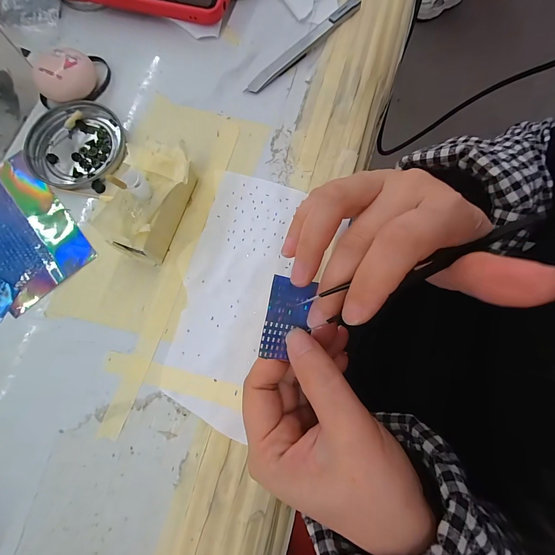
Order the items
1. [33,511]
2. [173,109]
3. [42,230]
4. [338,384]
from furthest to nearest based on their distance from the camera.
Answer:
[173,109] > [42,230] > [33,511] > [338,384]

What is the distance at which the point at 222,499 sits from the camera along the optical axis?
0.591ft

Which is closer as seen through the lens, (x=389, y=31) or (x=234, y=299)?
(x=234, y=299)

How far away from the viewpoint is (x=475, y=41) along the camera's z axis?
134.9cm

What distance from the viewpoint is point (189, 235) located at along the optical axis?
0.744ft

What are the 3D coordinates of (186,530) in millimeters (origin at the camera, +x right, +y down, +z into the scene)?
(-56, 156, 179)

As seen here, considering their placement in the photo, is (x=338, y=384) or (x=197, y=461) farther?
(x=197, y=461)

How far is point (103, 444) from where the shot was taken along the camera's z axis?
0.195 meters

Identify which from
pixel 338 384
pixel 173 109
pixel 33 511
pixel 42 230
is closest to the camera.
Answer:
pixel 338 384

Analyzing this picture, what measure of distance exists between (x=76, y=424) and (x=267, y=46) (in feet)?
1.131

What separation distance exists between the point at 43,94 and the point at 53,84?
0.051ft

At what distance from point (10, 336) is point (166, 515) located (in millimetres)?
168

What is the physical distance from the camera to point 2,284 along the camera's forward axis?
221mm

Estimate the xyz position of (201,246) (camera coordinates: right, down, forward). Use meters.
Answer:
(-0.059, -0.024, 0.224)

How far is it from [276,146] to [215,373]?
187 millimetres

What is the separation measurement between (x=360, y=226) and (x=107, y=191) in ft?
0.687

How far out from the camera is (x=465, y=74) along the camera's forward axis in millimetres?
1382

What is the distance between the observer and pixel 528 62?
1.433 m

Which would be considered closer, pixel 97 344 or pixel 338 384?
pixel 338 384

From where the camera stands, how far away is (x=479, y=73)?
1386 mm

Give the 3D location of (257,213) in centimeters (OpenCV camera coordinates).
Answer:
(-1.6, -5.1, 23.0)

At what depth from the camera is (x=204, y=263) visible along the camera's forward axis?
221 millimetres

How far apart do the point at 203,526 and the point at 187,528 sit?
0.038ft
